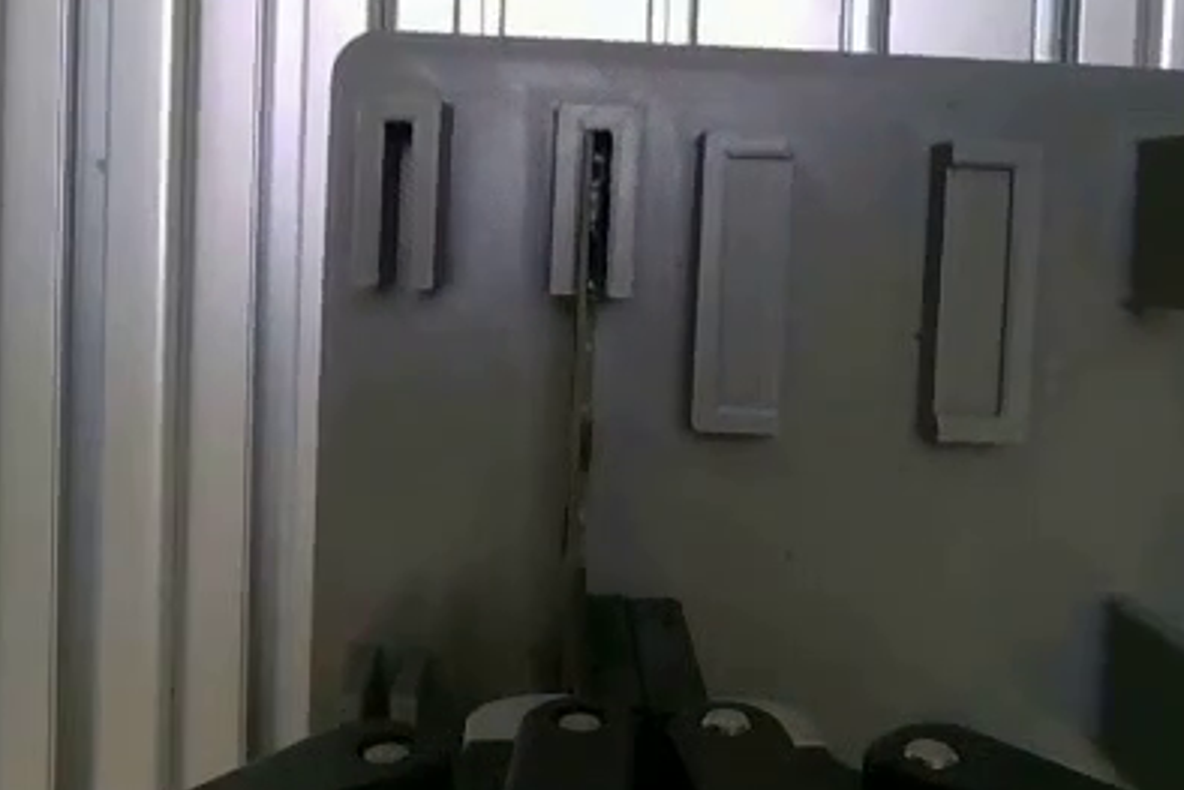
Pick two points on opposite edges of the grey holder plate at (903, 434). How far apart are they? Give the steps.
Real span ≈ 13.9 cm
Edge pixels: (857, 748), (895, 61)
Apparent span = √((895 − 857)² + (748 − 61)²) = 688 px
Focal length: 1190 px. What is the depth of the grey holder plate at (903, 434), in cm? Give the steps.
Depth = focal length × real span ÷ apparent span = 1190 × 13.9 ÷ 688 = 24.0 cm
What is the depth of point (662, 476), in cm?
23.7
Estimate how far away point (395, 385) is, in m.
0.236
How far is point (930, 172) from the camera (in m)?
0.235
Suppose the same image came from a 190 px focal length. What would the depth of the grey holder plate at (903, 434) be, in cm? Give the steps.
Depth = focal length × real span ÷ apparent span = 190 × 13.9 ÷ 688 = 3.8 cm
